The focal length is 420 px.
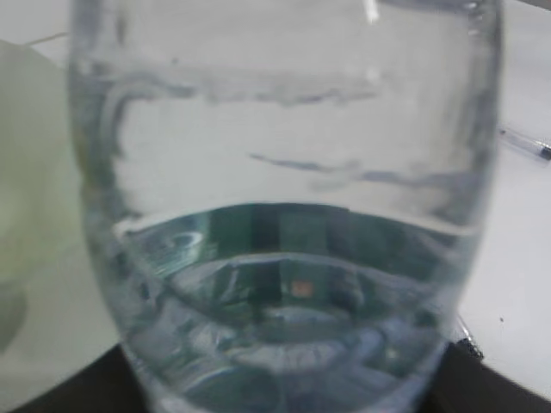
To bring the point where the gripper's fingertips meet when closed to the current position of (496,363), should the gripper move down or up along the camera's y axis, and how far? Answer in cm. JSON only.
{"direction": "down", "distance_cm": 4.0}

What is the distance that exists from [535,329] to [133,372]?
19.1 cm

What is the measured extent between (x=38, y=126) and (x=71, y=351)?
0.110 metres

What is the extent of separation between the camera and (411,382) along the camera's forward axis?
0.226 ft

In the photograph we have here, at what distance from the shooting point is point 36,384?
145mm

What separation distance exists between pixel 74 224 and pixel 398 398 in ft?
0.577

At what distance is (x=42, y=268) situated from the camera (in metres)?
0.181

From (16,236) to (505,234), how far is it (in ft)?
0.824

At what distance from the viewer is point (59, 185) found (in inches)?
8.52

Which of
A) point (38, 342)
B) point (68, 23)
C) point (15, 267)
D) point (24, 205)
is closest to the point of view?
point (38, 342)

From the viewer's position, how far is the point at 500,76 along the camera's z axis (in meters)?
0.422

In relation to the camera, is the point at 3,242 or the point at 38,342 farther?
the point at 3,242

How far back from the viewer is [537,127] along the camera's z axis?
1.166 feet

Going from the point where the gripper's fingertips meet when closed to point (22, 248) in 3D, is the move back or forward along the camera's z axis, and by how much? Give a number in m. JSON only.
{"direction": "forward", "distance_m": 0.065}

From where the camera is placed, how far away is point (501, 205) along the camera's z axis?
0.867ft

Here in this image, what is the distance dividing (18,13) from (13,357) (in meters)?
0.322

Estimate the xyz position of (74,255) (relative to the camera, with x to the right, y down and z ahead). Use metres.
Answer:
(-0.089, 0.028, 0.189)

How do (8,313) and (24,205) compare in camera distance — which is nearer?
(8,313)

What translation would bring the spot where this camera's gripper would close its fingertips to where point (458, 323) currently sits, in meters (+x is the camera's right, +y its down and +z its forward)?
(0.080, 0.027, 0.072)

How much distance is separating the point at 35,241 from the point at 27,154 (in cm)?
4.7

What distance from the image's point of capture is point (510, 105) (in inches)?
14.95

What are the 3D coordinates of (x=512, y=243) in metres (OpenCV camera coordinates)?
(0.132, 0.028, 0.238)

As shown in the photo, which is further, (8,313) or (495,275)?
(495,275)

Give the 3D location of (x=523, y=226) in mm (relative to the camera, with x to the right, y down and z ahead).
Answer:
(145, 20, 251)

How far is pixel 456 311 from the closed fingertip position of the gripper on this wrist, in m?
0.113

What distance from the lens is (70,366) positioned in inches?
5.94

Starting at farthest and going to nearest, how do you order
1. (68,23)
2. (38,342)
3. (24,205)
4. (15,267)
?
1. (68,23)
2. (24,205)
3. (15,267)
4. (38,342)
